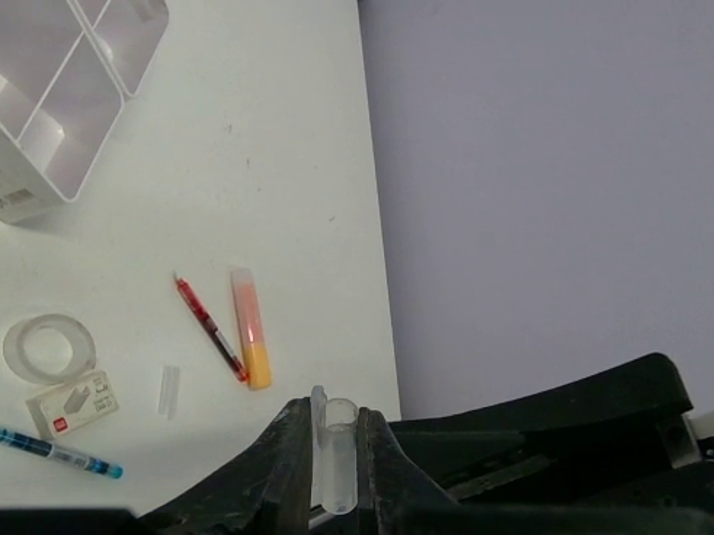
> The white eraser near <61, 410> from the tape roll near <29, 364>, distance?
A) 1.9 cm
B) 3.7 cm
B
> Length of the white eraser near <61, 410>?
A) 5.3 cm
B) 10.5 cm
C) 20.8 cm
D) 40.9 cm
A
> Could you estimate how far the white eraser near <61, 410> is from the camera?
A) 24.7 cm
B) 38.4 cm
B
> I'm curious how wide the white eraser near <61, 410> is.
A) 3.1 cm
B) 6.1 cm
A
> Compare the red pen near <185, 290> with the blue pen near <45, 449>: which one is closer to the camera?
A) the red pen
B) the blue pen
B
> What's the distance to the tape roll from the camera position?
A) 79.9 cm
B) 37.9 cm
B
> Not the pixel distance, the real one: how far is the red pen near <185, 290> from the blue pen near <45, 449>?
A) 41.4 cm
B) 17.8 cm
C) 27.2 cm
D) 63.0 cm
B
